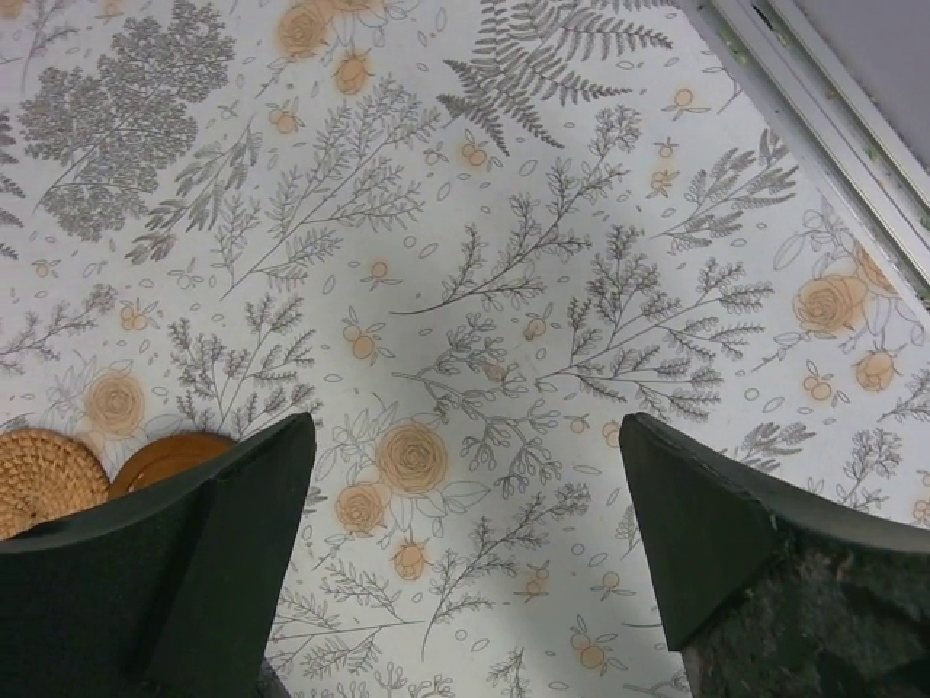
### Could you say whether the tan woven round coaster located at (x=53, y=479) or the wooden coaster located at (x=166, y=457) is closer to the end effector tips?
wooden coaster

